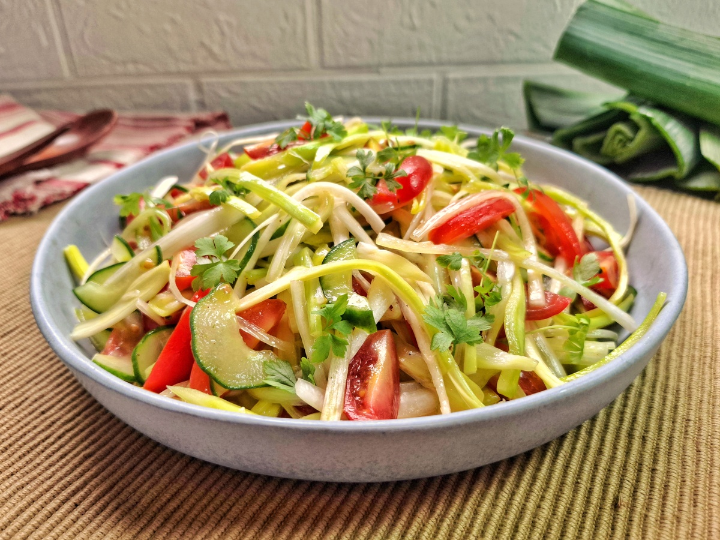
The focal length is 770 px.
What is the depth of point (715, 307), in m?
0.345
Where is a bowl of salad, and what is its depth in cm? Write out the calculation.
Location: (359, 295)
Edges: (31, 295), (686, 285)
Apparent size = √((686 − 31)² + (295 − 285)²) = 655 px
Physical size ≈ 26.1 cm
Depth = focal length × physical size / apparent size = 770 × 26.1 / 655 = 30.7 cm
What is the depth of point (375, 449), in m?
0.234
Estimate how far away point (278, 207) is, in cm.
31.6
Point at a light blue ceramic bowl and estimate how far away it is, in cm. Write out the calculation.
Location: (373, 436)
Edges: (50, 345), (660, 341)
Apparent size = √((660 − 50)² + (345 − 341)²) = 610 px
Physical size ≈ 19.6 cm
Depth = focal length × physical size / apparent size = 770 × 19.6 / 610 = 24.7 cm
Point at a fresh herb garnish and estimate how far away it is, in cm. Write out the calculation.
Location: (454, 321)
Edges: (428, 305), (482, 339)
Apparent size = √((482 − 428)² + (339 − 305)²) = 64 px
Physical size ≈ 2.3 cm
Depth = focal length × physical size / apparent size = 770 × 2.3 / 64 = 27.7 cm
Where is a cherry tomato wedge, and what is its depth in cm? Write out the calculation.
Location: (374, 379)
Edges: (367, 419), (381, 330)
Apparent size = √((381 − 367)² + (419 − 330)²) = 90 px
Physical size ≈ 3.2 cm
Depth = focal length × physical size / apparent size = 770 × 3.2 / 90 = 27.4 cm
